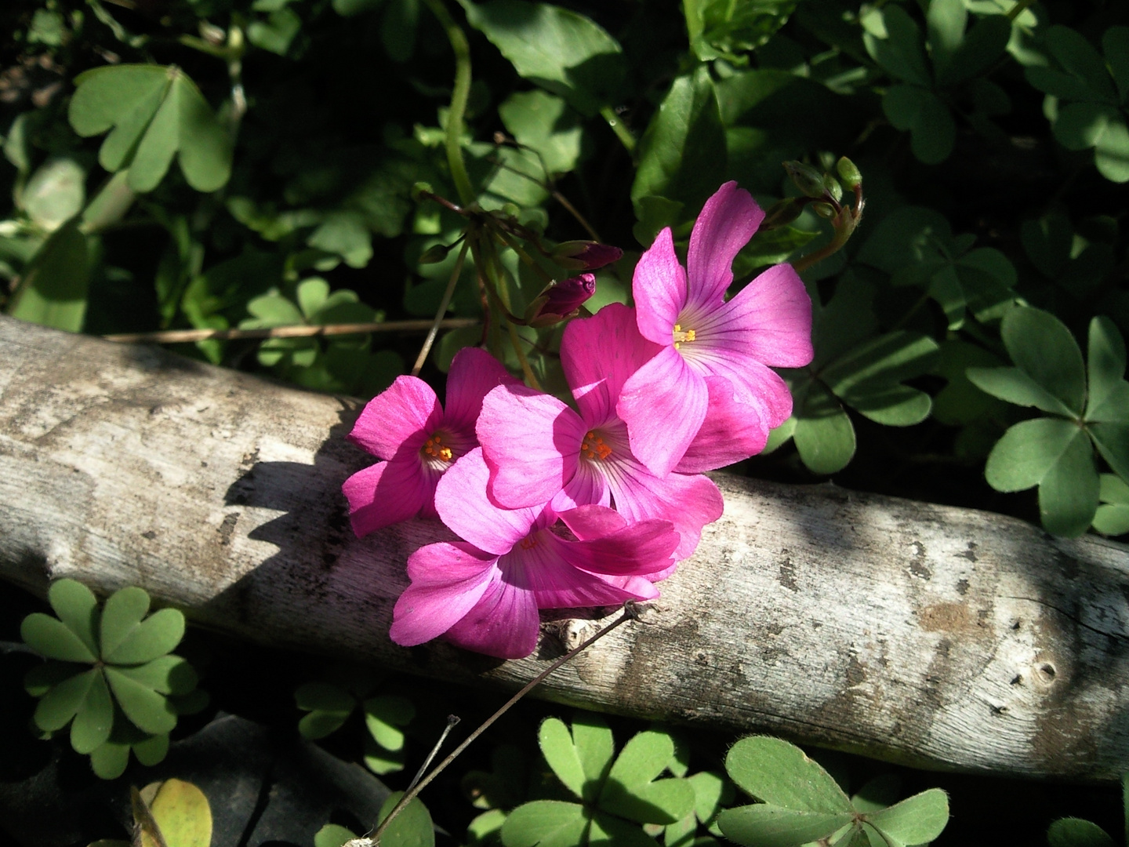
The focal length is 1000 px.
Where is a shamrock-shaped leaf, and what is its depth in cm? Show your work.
Position in the image: (852, 379)
Edges: (810, 467), (873, 287)
Size in pixels = sqrt((873 - 810)**2 + (467 - 287)**2) = 191 px
True size ~ 2.7 cm
Distance = focal length * true size / size in pixels = 1000 * 2.7 / 191 = 14.1 cm
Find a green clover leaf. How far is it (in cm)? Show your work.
Position in the image: (108, 674)
Edges: (63, 579), (149, 762)
Size in pixels = sqrt((149 - 63)**2 + (762 - 579)**2) = 202 px
True size ~ 2.5 cm
Distance = focal length * true size / size in pixels = 1000 * 2.5 / 202 = 12.4 cm
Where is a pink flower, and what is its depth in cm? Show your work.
Position in the image: (710, 336)
Edges: (669, 471), (751, 198)
Size in pixels = sqrt((751 - 669)**2 + (471 - 198)**2) = 285 px
True size ~ 3.1 cm
Distance = focal length * true size / size in pixels = 1000 * 3.1 / 285 = 10.9 cm
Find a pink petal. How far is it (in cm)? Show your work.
Position in the image: (562, 576)
Edges: (513, 552), (643, 598)
Size in pixels = sqrt((643 - 513)**2 + (598 - 552)**2) = 138 px
True size ~ 1.5 cm
Distance = focal length * true size / size in pixels = 1000 * 1.5 / 138 = 10.9 cm
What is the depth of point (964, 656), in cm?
11.7
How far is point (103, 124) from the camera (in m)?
0.160
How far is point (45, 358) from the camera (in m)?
0.135
